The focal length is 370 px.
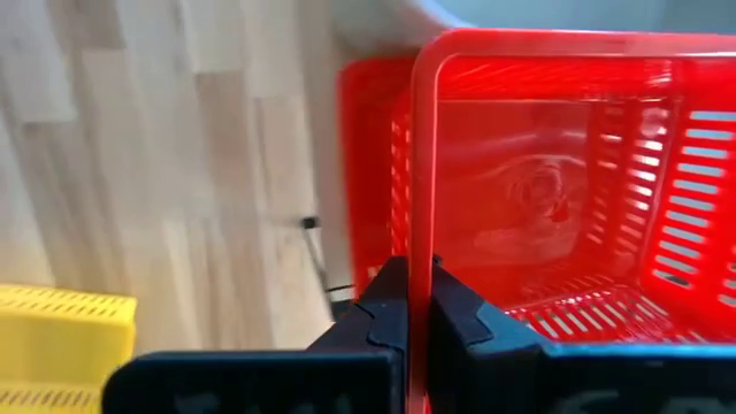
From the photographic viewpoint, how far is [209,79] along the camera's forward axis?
0.305 meters

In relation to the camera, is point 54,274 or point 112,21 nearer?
point 112,21

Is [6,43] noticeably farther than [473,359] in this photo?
Yes

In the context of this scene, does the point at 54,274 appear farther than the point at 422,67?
Yes

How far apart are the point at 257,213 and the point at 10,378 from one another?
9.37 inches

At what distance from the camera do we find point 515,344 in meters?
0.060

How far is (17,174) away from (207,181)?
0.439ft

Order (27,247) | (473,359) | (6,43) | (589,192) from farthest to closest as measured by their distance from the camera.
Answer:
(27,247) → (6,43) → (589,192) → (473,359)

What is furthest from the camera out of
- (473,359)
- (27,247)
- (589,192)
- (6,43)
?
(27,247)

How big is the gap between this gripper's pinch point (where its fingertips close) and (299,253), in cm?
26.5

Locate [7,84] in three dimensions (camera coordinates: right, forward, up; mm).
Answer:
(-265, 268, 89)

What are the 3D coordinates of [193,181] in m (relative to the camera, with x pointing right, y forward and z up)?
(-0.154, 0.318, 0.023)

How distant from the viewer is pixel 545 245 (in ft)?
0.691

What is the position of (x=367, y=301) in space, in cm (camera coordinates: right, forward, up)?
(-0.1, 7.5, -1.9)

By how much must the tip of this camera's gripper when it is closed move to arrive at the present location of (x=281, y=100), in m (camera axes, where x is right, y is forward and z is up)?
(-0.091, 0.215, 0.111)

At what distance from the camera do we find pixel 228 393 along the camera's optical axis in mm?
36

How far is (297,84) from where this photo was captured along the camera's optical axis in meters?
0.325

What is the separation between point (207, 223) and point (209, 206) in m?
0.016

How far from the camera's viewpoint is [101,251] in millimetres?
310

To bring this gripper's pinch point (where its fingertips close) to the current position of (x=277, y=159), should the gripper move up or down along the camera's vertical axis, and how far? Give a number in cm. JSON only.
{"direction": "up", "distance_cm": 6.2}

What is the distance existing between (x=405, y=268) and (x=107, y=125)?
0.994ft

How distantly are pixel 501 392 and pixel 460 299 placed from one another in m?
0.029

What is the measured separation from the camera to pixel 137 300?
1.072ft

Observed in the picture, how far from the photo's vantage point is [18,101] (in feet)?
0.892

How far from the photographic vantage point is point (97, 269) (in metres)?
0.312

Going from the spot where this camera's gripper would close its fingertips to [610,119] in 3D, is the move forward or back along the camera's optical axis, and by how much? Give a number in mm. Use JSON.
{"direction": "forward", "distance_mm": 89}

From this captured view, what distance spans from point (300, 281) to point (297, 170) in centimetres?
10.9
